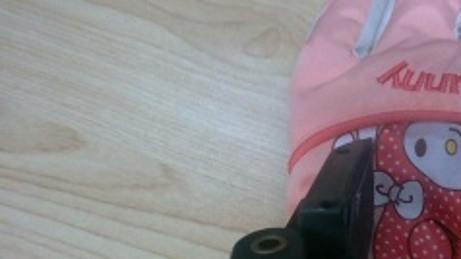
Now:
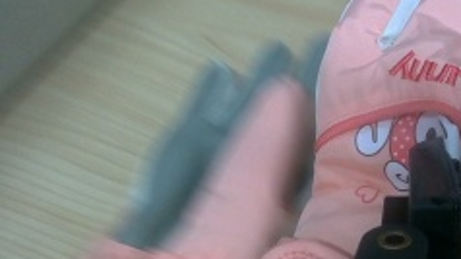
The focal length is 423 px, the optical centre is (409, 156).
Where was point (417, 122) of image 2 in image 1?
moved
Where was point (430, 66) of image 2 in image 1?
moved
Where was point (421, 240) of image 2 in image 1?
on the gripper
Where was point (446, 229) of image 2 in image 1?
on the gripper
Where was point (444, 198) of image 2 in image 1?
on the gripper
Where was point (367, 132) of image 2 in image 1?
moved
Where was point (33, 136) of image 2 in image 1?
out of view
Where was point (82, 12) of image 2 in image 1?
out of view
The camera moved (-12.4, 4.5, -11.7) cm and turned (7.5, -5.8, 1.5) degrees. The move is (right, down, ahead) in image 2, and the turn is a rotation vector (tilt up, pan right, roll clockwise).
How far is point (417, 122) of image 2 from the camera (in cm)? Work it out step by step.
Same point in image 1: it moved, so can't triangulate
Depth ≈ 12.0 cm
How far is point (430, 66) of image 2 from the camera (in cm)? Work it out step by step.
Same point in image 1: it moved, so can't triangulate
Depth ≈ 12.4 cm
